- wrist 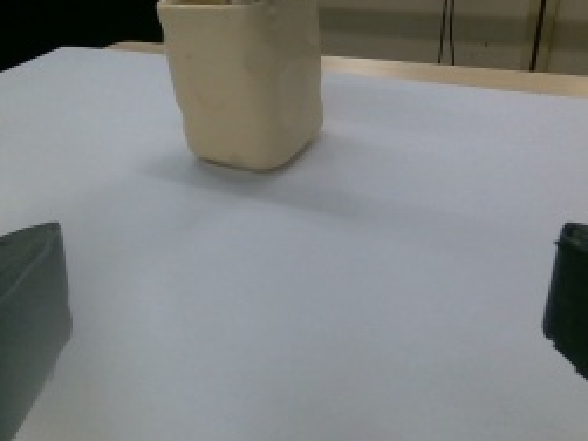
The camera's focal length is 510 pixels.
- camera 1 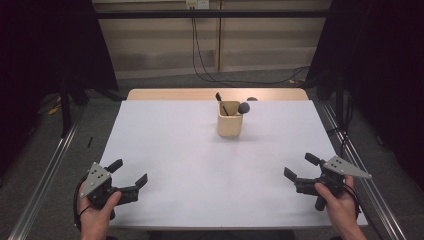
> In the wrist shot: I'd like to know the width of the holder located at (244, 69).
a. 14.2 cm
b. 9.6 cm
b
